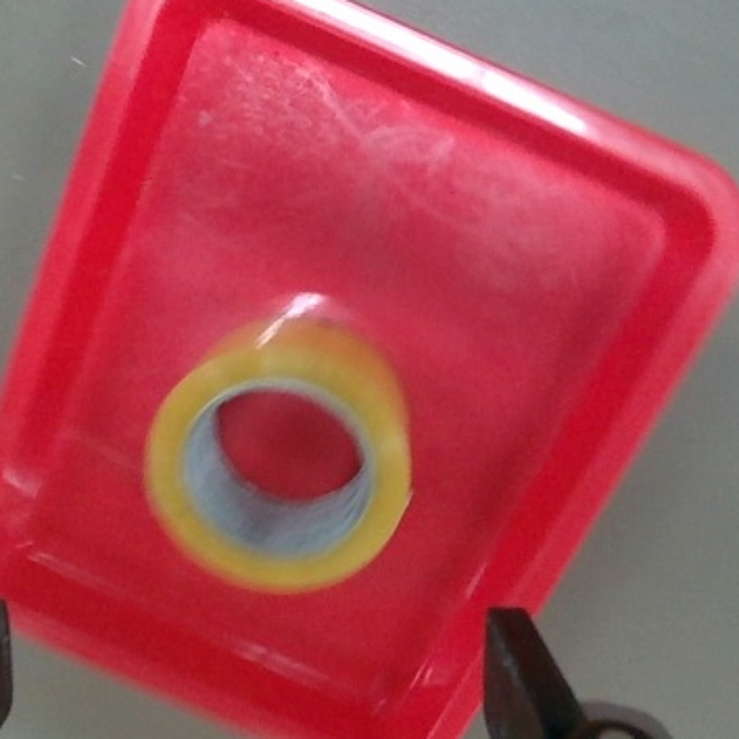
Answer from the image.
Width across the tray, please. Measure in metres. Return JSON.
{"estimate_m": 0.262}

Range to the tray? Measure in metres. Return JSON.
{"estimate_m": 0.345}

